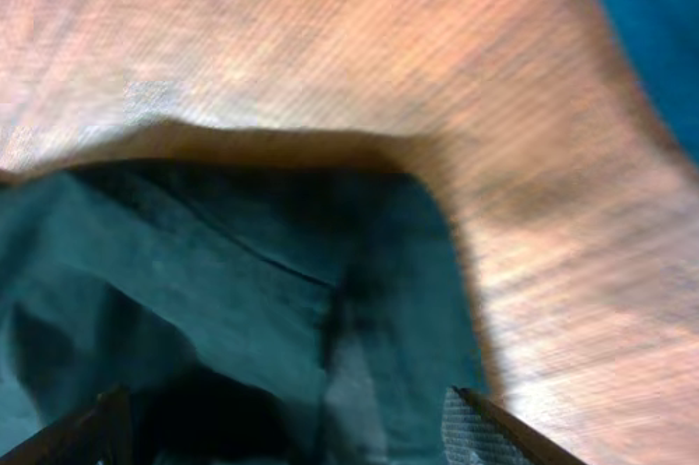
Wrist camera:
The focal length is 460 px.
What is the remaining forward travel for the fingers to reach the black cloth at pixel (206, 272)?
6 cm
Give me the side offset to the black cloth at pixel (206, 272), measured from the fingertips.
3 cm left
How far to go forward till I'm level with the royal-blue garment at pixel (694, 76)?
2 cm
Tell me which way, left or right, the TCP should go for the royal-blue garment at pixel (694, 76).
right
